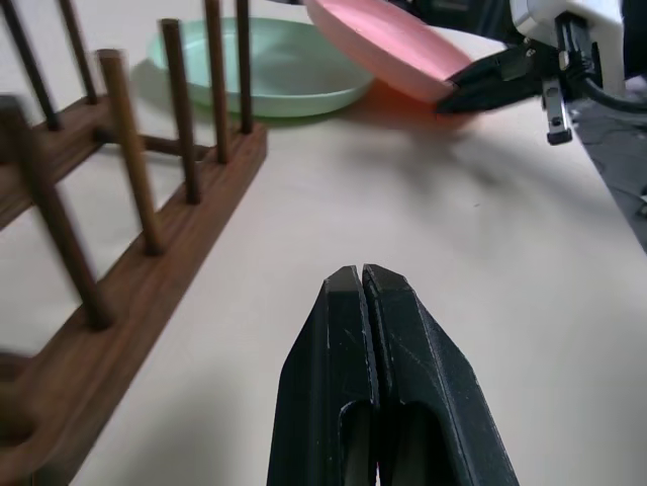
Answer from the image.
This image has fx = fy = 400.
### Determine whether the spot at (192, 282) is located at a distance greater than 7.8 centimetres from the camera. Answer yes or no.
yes

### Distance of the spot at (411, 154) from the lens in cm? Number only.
29.3

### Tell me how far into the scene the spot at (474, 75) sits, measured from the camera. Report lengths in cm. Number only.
28.5

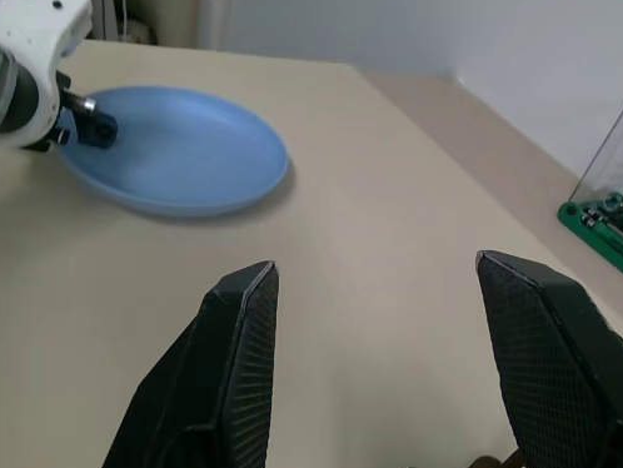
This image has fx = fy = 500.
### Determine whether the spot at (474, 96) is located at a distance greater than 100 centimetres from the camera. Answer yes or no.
no

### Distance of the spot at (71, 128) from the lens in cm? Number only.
39.3

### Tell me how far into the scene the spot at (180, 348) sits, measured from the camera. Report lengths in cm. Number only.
6.9

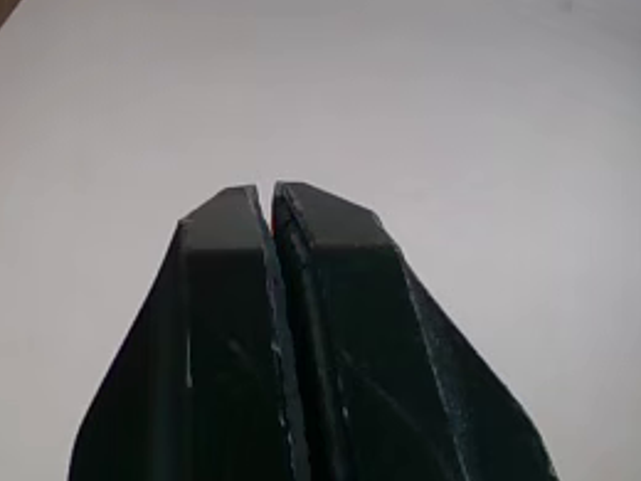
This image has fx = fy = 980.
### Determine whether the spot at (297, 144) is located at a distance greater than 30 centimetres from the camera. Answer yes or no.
no

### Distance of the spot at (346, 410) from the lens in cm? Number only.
6.7

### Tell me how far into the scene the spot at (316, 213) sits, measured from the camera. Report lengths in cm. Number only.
8.8

